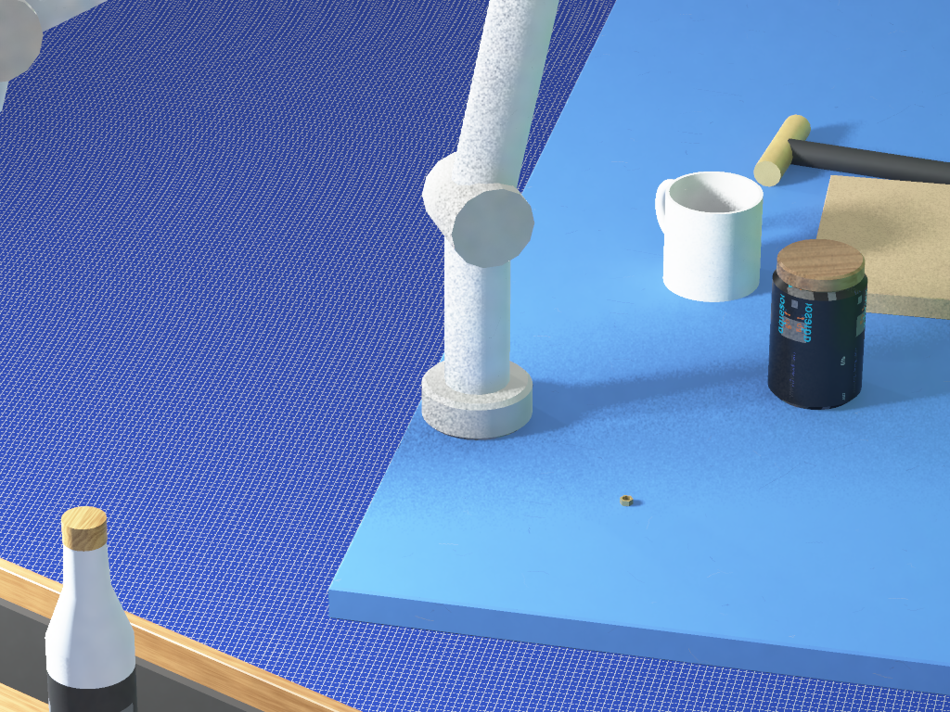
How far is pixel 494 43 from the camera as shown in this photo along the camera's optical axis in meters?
3.233

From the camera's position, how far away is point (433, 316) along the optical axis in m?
5.133

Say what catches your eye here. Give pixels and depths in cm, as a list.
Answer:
- mug (711, 235): 356.1 cm
- jar (817, 324): 337.4 cm

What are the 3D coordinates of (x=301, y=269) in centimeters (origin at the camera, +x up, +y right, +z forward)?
(11.4, -22.7, 524.8)

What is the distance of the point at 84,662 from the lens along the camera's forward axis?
2.677m

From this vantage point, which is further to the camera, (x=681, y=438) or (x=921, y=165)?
(x=921, y=165)

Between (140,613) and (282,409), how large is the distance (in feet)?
1.610

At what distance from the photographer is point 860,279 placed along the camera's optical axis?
337.8 cm

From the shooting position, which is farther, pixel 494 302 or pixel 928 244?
pixel 928 244

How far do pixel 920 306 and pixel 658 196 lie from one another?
26.7 cm

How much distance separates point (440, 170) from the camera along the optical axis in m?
3.319

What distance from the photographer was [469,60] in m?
5.833

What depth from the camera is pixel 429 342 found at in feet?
16.639

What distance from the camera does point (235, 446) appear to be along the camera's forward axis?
15.870ft

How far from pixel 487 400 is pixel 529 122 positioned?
0.810ft

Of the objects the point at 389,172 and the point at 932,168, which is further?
the point at 389,172

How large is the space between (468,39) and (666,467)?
8.640ft

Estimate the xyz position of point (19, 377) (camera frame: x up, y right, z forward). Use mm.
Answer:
(-27, -567, 4986)
